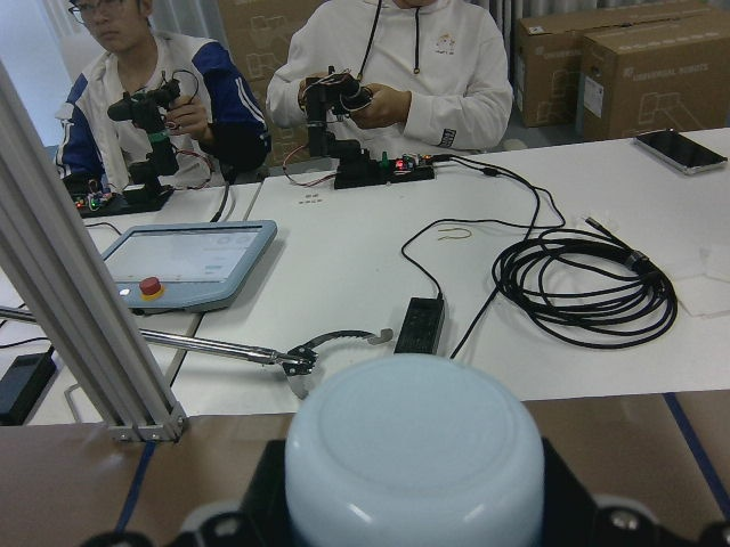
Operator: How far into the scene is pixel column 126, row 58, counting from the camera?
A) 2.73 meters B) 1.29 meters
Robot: B
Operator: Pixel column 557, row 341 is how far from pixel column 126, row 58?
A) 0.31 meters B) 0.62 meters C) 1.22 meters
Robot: C
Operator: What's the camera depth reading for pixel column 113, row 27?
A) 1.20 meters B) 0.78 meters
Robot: A
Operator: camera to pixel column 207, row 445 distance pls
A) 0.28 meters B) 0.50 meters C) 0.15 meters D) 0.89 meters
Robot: B
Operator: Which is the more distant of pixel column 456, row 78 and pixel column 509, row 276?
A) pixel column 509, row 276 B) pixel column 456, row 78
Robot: B
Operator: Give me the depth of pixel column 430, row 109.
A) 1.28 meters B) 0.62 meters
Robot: A
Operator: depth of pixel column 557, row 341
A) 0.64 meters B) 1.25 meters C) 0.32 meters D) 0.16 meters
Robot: A
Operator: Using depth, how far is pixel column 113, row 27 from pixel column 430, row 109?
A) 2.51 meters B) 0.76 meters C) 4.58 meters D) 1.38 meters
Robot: B
